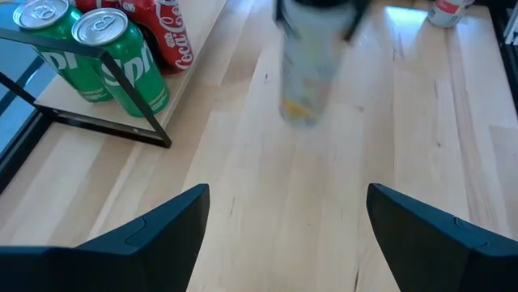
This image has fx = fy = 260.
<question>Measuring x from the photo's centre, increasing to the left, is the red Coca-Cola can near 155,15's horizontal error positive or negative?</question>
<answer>positive</answer>
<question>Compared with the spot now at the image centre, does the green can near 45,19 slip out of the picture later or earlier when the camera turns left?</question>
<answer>later</answer>
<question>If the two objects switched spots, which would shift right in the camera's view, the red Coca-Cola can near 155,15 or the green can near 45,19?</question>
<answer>the green can</answer>
